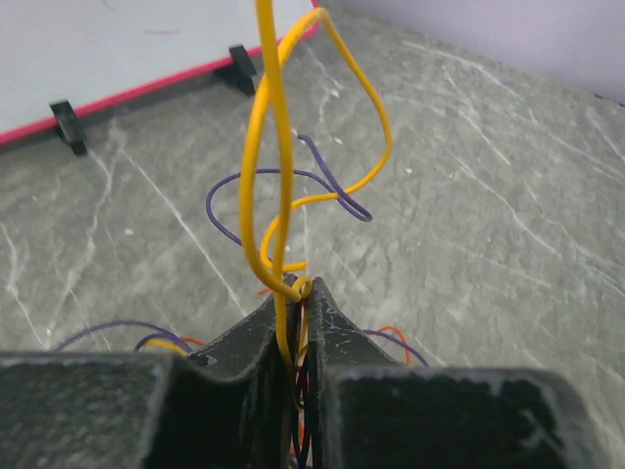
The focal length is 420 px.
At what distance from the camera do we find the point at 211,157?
0.343 m

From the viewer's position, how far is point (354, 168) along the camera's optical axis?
0.351m

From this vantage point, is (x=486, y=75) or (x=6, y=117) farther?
(x=486, y=75)

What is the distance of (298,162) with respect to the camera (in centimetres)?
34.9

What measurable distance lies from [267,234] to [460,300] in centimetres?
13.5

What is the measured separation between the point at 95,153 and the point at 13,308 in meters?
0.137

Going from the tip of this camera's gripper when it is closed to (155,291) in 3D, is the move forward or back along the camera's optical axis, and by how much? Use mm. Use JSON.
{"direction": "forward", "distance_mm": 112}

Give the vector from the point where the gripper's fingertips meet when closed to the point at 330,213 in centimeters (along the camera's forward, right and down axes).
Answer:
(16.7, 1.7, -3.4)

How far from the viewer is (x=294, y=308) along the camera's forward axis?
0.126 metres

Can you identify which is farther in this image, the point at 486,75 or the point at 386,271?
the point at 486,75

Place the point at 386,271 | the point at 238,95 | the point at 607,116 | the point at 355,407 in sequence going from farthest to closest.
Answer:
the point at 607,116 > the point at 238,95 > the point at 386,271 > the point at 355,407

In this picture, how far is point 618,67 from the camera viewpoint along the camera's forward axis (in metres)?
0.494

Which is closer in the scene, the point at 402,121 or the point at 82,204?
the point at 82,204

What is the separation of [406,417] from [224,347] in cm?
6.2

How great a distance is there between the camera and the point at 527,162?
0.379 metres

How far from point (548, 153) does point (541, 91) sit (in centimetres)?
11.9

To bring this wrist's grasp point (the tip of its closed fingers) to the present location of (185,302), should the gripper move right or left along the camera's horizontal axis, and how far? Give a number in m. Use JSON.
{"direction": "left", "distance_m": 0.075}

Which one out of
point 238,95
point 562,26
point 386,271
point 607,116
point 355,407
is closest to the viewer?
point 355,407

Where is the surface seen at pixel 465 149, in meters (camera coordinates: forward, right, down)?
(0.383, 0.140, -0.078)

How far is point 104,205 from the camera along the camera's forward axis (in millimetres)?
301

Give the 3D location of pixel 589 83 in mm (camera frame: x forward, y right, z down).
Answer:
(520, 349, -190)

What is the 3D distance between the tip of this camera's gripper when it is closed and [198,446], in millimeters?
108

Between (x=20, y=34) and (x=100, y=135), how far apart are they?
85 mm

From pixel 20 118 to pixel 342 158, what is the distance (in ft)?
0.798

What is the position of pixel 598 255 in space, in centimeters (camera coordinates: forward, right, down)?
(31.5, 21.9, 1.6)

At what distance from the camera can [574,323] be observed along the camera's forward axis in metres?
0.274

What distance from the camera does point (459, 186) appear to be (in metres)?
0.351
